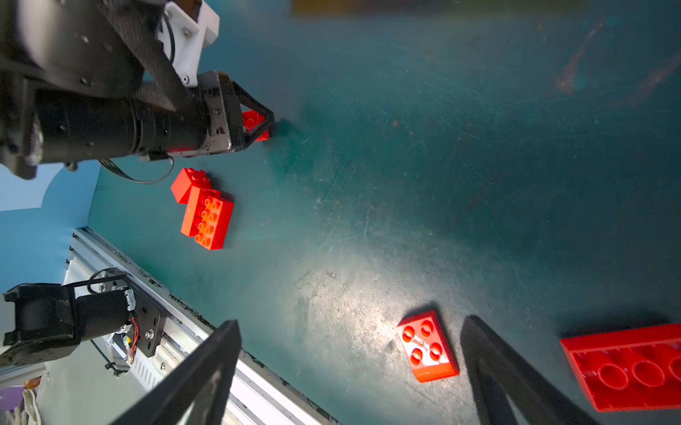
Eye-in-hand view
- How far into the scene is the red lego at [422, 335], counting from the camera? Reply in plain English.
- The distance between the lens and the red lego at [422, 335] is 7.5in.
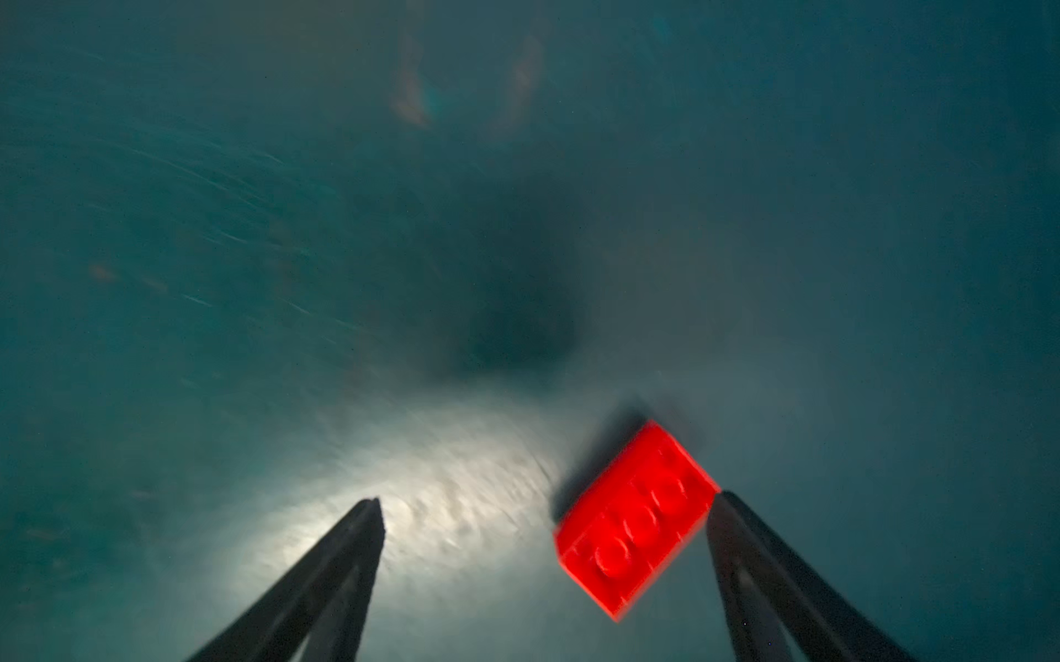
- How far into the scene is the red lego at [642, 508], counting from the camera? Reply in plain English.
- The distance between the lens and the red lego at [642, 508] is 5.9in.
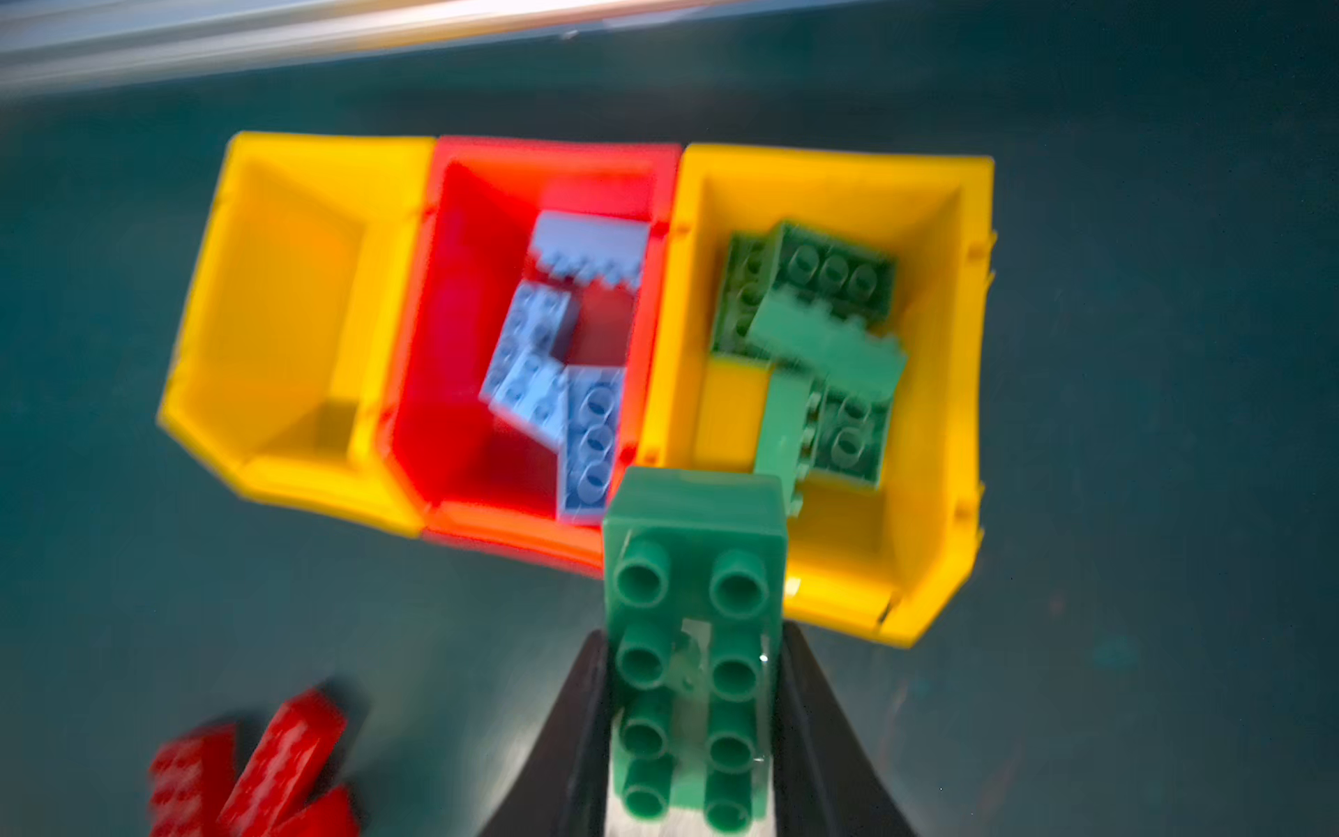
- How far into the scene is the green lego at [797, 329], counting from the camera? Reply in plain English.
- The distance between the lens and the green lego at [797, 329] is 8.0in.
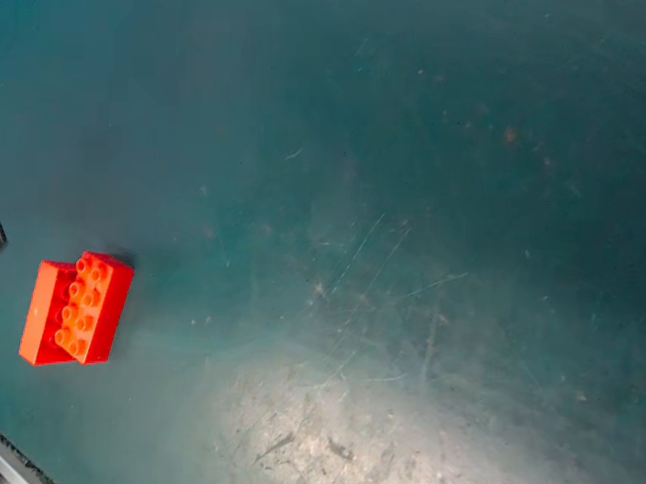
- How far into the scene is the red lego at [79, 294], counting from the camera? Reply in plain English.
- The distance between the lens and the red lego at [79, 294] is 12.8in.
